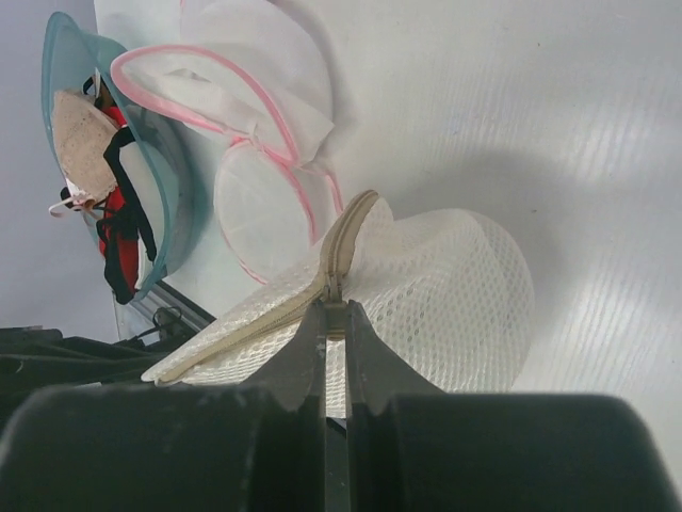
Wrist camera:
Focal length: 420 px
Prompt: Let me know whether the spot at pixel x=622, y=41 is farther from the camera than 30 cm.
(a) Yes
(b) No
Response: b

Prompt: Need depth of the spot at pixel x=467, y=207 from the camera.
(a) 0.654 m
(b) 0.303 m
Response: b

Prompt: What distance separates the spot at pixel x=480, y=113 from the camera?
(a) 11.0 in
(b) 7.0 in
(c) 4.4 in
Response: a

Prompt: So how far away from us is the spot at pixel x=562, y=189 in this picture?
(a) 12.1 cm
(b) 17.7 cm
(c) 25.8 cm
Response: c

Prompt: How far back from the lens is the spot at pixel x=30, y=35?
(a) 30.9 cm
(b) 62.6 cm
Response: b

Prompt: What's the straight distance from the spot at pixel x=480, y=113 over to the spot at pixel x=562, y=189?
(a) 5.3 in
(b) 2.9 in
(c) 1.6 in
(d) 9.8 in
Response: b

